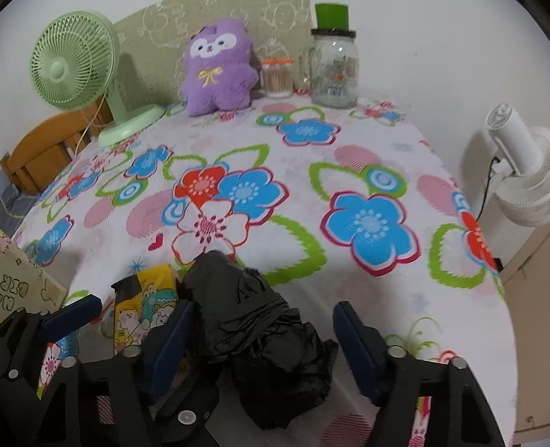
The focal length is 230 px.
> Can you tell if the crumpled black bag at column 262, row 340 is more than 20 cm away from the camera?
no
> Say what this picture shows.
A black gripper reaches over a flower-patterned table towards a crumpled dark bundle, with a green fan, a purple plush toy and a glass jar further back.
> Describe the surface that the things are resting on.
They are on a table with a white cover printed with colourful flowers, hearts and green outlines.
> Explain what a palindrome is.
A palindrome is a word or phrase that reads the same forwards and backwards, such as "level".
> Tell me the distance from the viewpoint to the point at column 380, row 295. Tell me briefly.
The depth is 13.3 cm.
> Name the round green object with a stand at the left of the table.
It is a small green electric fan.
> Please give distance of the point at column 380, row 295 from the crumpled black bag at column 262, row 340. Tell me briefly.
Estimated: 8.4 cm.
